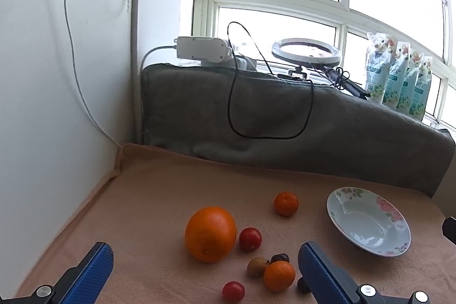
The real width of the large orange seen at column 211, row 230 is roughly 6.1 centimetres.
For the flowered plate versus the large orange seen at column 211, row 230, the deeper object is the flowered plate.
